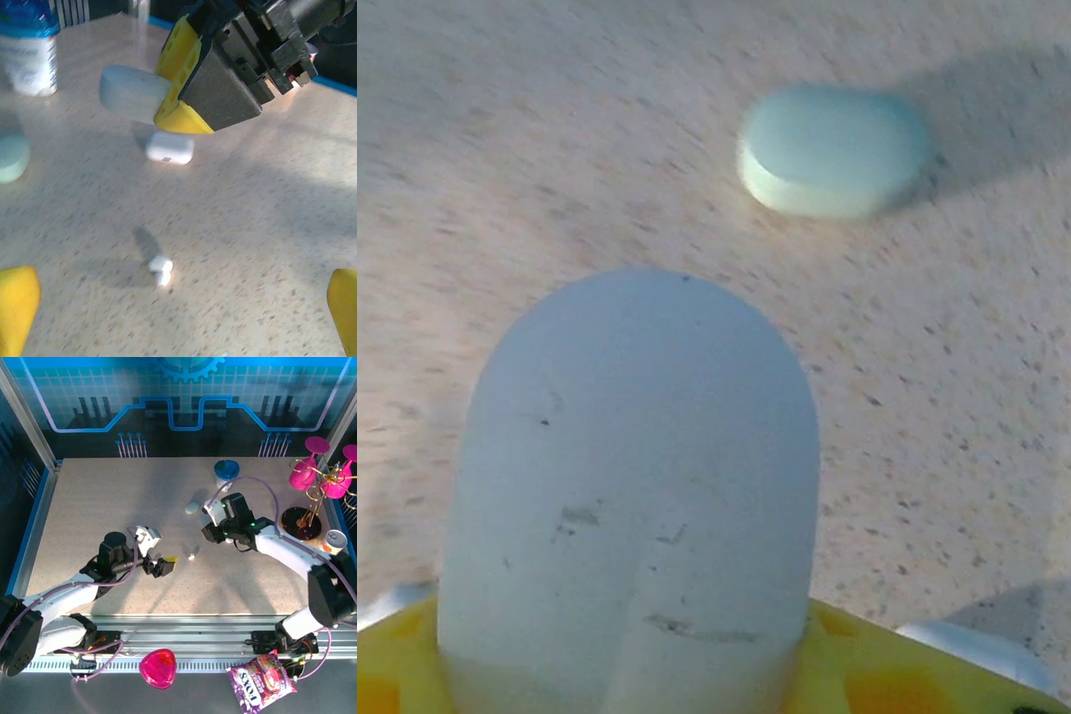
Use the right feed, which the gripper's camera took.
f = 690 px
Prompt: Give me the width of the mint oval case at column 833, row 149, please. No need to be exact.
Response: ~43mm

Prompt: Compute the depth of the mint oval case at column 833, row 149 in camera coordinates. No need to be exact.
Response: ~221mm

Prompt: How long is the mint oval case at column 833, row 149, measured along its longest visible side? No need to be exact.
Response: ~62mm

